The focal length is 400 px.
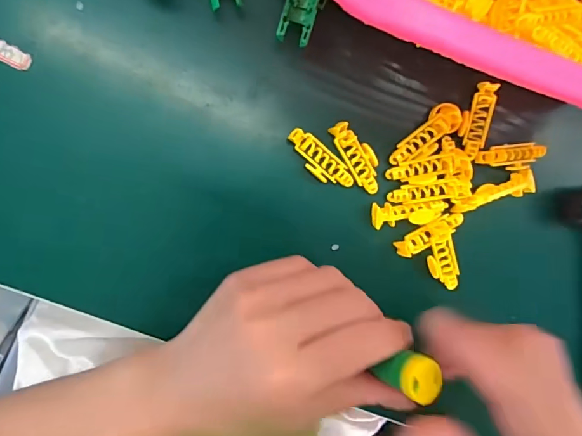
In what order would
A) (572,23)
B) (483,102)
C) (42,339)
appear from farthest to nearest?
(42,339) → (483,102) → (572,23)

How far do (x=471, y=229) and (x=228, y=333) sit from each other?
223mm

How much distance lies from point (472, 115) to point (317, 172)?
0.357 feet

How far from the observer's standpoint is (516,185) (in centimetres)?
26.4

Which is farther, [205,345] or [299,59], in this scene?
[299,59]

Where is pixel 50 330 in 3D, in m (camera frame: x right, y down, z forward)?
(-0.208, 0.096, 0.351)

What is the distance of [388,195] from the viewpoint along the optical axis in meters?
0.261

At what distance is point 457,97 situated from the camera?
26.0 cm

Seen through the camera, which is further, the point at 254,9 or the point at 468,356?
the point at 254,9

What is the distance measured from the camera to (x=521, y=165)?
0.888 ft

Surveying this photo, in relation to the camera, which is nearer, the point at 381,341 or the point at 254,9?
the point at 381,341

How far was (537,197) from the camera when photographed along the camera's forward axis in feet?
0.963

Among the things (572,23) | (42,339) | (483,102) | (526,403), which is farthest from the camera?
(42,339)

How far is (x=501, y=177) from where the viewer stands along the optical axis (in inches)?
10.75

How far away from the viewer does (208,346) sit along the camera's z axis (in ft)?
0.629

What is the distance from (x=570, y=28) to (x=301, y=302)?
202mm

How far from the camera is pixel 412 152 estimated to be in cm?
25.7

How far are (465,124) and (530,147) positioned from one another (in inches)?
1.83

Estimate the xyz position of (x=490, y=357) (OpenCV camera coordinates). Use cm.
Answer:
(8.4, 5.8, 17.6)

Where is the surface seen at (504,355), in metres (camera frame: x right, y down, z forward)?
(0.090, 0.057, 0.175)

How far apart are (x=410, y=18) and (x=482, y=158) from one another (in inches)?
5.24

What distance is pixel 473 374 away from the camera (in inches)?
7.02
